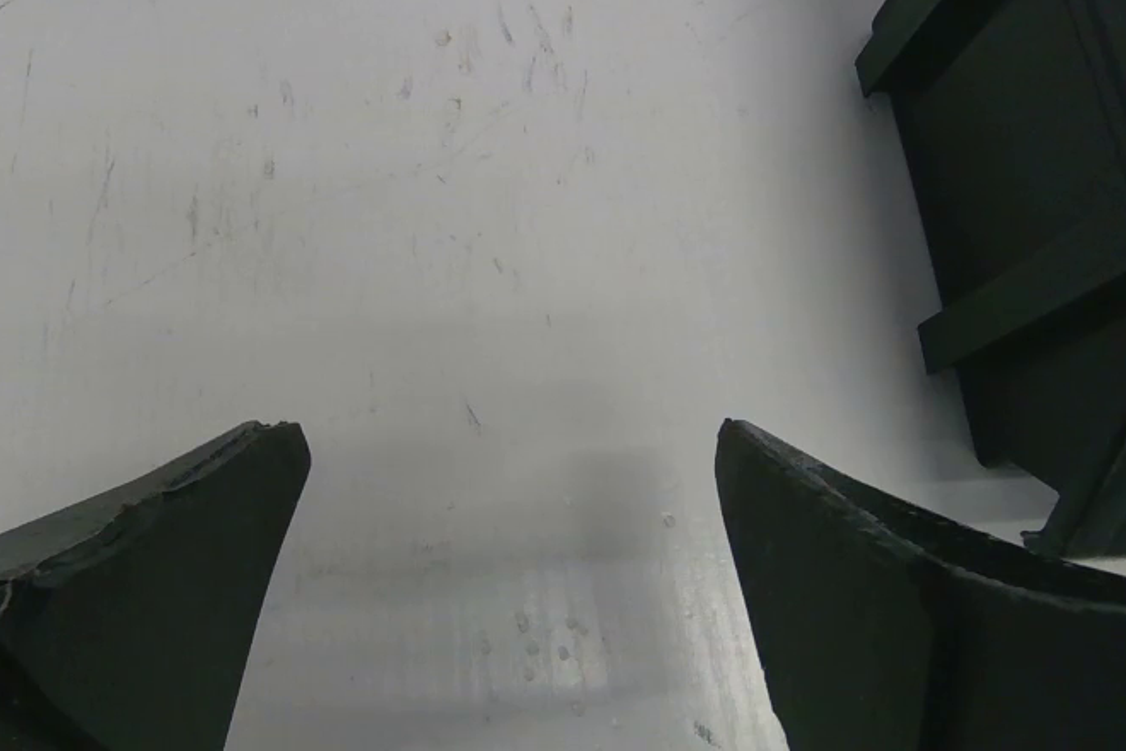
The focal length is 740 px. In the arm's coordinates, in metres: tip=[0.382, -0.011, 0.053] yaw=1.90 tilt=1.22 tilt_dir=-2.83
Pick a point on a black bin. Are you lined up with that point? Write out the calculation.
Black bin: at (1041, 55)
Where the gripper would land if lowered vertically: (495, 478)
Gap right in the image ≈ 0.126 m
Gap up in the image ≈ 0.089 m
Image right, in the arm's axes = (cos(yaw), sin(yaw)) = (cos(1.90), sin(1.90)) = (-0.323, 0.946)
Image up, in the arm's axes = (-sin(yaw), cos(yaw)) = (-0.946, -0.323)
Move = gap right · image right + gap up · image up = 0.126 · (-0.323, 0.946) + 0.089 · (-0.946, -0.323) = (-0.125, 0.090) m
Goal = tip + move = (0.382, -0.011) + (-0.125, 0.090) = (0.257, 0.079) m
Length of the move = √((-0.125)² + 0.090²) = 0.154 m
Lined up (within 0.02 m)? 0.154 ≥ 0.02, so no
